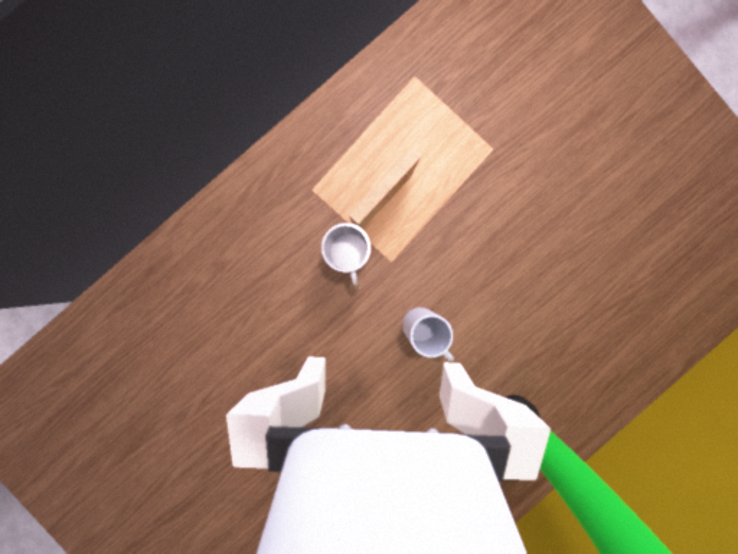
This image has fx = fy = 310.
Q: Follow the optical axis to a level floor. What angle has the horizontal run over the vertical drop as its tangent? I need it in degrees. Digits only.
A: 1
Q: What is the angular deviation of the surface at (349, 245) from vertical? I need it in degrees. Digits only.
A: 90
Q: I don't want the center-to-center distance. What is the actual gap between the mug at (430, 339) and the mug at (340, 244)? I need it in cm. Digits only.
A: 10.8
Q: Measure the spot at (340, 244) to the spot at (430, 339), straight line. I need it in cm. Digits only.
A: 26.2
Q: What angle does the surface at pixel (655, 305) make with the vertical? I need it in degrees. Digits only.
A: 90
